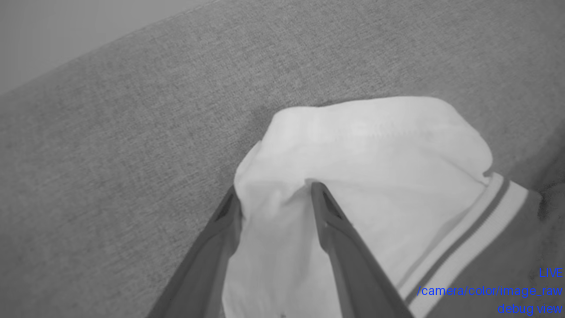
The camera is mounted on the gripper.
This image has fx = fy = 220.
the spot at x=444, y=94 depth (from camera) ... 0.13 meters
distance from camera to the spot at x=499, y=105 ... 0.13 meters
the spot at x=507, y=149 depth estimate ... 0.12 meters
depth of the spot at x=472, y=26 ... 0.14 meters
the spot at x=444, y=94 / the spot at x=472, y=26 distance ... 0.06 meters
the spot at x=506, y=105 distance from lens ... 0.13 meters
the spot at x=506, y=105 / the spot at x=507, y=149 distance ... 0.03 meters
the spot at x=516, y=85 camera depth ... 0.13 meters
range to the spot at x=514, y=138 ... 0.13 meters
